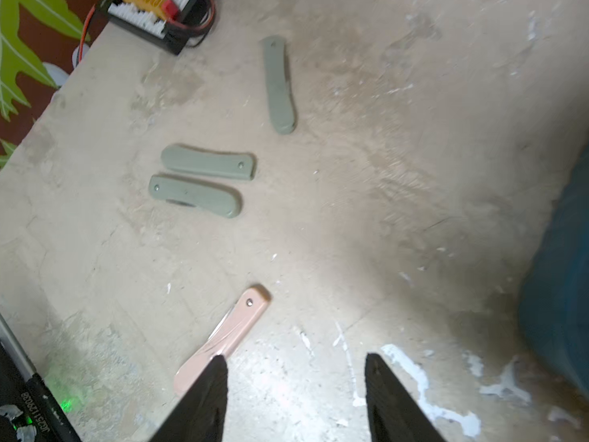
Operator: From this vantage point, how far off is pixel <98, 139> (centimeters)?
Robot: 30.4 centimeters from the camera.
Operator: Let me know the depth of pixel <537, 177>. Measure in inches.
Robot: Pixel <537, 177> sits about 7.7 inches away.
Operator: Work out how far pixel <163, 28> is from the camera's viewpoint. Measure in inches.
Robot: Somewhere near 11.3 inches.
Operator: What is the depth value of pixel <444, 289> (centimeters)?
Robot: Approximately 19.6 centimeters.
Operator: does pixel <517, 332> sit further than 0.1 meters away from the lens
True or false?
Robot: true
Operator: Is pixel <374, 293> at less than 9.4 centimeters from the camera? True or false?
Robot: false
